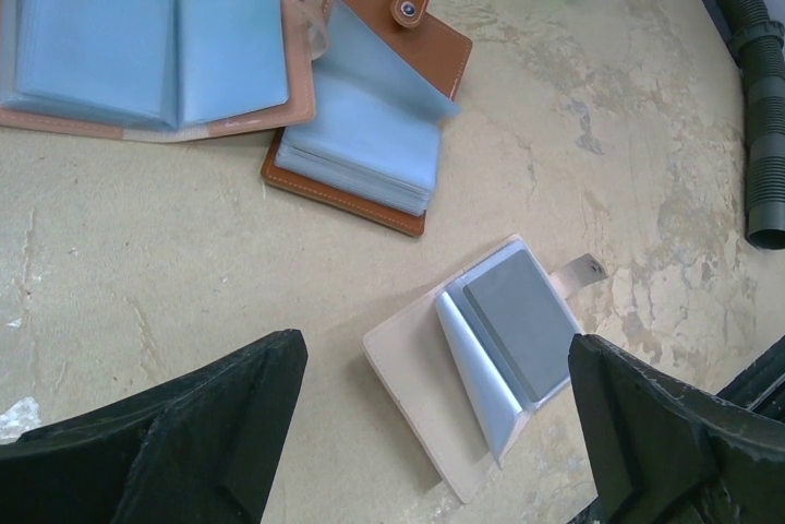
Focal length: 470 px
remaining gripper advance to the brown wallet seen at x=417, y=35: 10in
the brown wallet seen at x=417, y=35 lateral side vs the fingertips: Left
